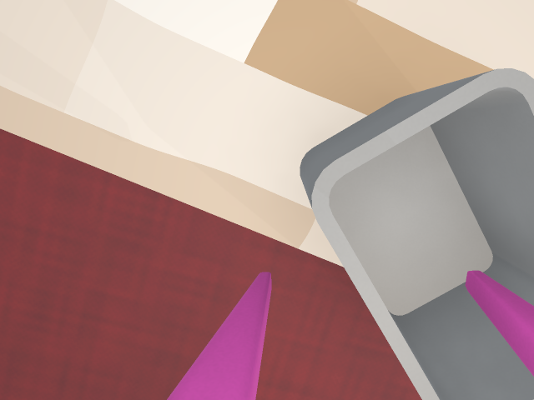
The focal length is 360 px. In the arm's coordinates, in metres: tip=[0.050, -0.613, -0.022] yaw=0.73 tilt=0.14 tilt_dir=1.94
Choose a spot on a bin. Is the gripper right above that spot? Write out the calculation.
Bin: at (460, 220)
Going straight down, the gripper lands at: (347, 242)
Gap right in the picture ≈ 0.049 m
Gap up in the picture ≈ 0.010 m
Picture right, in the arm's axes = (cos(yaw), sin(yaw)) = (cos(0.73), sin(0.73)) = (0.745, 0.667)
Picture up, in the arm's axes = (-sin(yaw), cos(yaw)) = (-0.667, 0.745)
Move = gap right × picture right + gap up × picture up = 0.049 × (0.745, 0.667) + 0.010 × (-0.667, 0.745) = (0.030, 0.040) m
Target = tip + move = (0.050, -0.613) + (0.030, 0.040) = (0.080, -0.573) m
Length of the move = √(0.030² + 0.040²) = 0.050 m
Lined up (within 0.02 m)? 0.050 ≥ 0.02, so no
